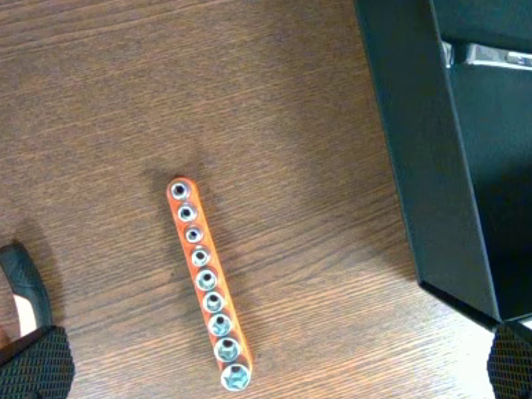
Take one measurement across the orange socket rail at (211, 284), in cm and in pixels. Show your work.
Real span ≈ 12.0 cm
Edge pixels: (180, 177), (241, 388)
Apparent span = √((241 - 180)² + (388 - 177)²) = 220 px
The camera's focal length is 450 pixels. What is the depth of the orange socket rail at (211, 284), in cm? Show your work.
Depth = focal length × real span / apparent span = 450 × 12.0 / 220 = 24.5 cm
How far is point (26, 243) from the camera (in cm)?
25.1
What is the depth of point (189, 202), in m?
0.24
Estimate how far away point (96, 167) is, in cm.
25.3
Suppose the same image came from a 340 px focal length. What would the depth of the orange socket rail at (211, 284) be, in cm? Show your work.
Depth = focal length × real span / apparent span = 340 × 12.0 / 220 = 18.5 cm
